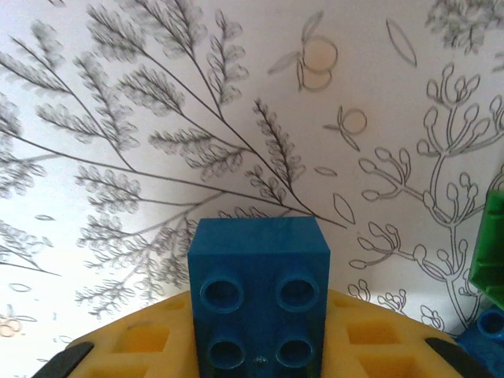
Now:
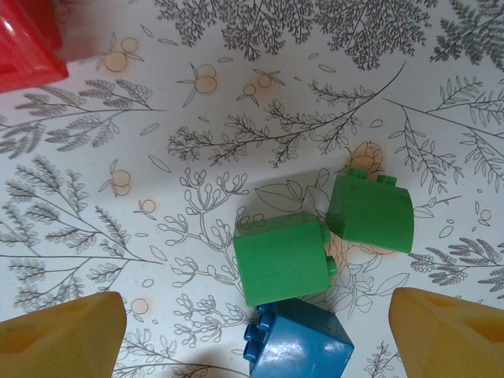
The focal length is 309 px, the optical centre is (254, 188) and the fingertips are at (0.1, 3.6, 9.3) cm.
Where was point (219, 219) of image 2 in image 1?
[466, 174]
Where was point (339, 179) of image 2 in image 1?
out of view
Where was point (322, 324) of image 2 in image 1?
out of view
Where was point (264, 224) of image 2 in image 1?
out of view
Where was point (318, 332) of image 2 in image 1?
out of view
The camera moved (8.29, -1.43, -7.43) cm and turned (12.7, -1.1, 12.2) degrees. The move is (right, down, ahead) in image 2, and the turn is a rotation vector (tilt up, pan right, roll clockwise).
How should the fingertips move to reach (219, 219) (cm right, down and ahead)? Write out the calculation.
Same point in image 1: (466, 174)
Lens distortion: small
With the camera's turn undone = (466, 174) rotated by (-12.7, 1.1, -12.2) degrees = (474, 197)
Shift in x = 474 - 219 = 255 px
Pixels from centre = 474 - 254 = 220 px
Depth = (focal length * move right - pixels from centre * move ahead) / shift = (309 * 8.29 - 220 * (-7.43)) / 255 = (2561.61 - (-1634.6)) / 255 = 4196.21 / 255 = 16.5 cm
Right of the camera = (x - centre x) * depth / focal length = (219 - 254) * 16.5 / 309 = -1.9 cm
Down from the camera = (y - centre y) * depth / focal length = (219 - 188) * 16.5 / 309 = 1.7 cm
Offset = (right, down, depth) - fingertips = (-1.9, 1.7, 16.5) - (0.1, 3.6, 9.3) = (-2.0, -1.9, 7.2) cm
Would the fingertips close on that exact spot? no
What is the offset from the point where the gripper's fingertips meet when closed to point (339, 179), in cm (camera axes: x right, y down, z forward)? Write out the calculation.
Same point in image 1: out of view, so can't triangulate
Depth by eye: about 15.6 cm
Right of the camera = (x - centre x) * depth / focal length = (339 - 254) * 15.6 / 309 = 4.3 cm
Down from the camera = (y - centre y) * depth / focal length = (179 - 188) * 15.6 / 309 = -0.5 cm
Offset = (right, down, depth) - fingertips = (4.3, -0.5, 15.6) - (0.1, 3.6, 9.3) = (4.2, -4.1, 6.3) cm
Would the fingertips close on that exact spot? no
